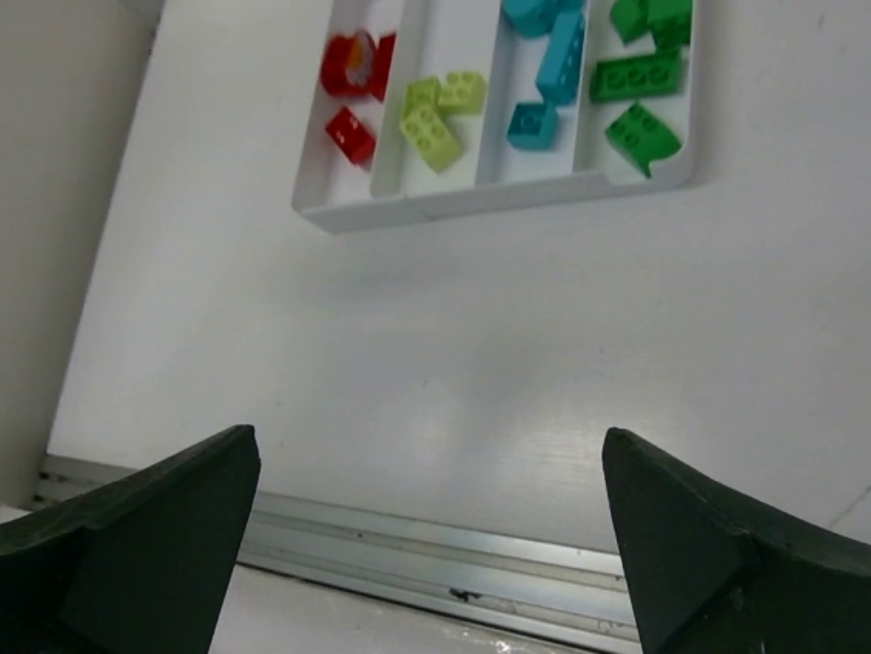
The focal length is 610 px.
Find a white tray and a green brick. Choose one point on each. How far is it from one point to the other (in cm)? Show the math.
White tray: at (446, 37), depth ≈ 57.3 cm
Green brick: at (638, 134), depth ≈ 43.2 cm
Gap in the image plane ≈ 20.3 cm
Depth gap = 57.3 − 43.2 = 14.1 cm
Distance = √(gap in the image plane² + depth gap²) = √(20.3² + 14.1²) = 24.7 cm
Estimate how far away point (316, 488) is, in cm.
52.7
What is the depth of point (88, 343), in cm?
76.6
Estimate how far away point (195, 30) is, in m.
0.820
